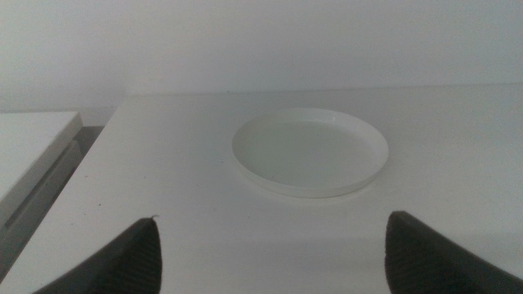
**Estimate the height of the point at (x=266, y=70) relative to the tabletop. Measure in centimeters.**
3.7

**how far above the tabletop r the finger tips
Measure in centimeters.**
15.8

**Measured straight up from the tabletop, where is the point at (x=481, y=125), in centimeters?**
0.0

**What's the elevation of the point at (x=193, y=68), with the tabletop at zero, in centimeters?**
4.5

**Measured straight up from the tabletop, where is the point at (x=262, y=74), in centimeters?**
3.1

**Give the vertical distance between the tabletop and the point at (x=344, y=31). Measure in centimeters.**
9.5

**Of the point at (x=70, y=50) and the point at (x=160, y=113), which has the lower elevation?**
point at (x=160, y=113)

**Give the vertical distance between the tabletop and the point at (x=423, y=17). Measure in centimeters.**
11.3

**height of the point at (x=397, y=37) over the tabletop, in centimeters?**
8.3

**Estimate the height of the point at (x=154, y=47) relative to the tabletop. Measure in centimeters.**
8.0

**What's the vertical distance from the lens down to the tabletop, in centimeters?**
24.6

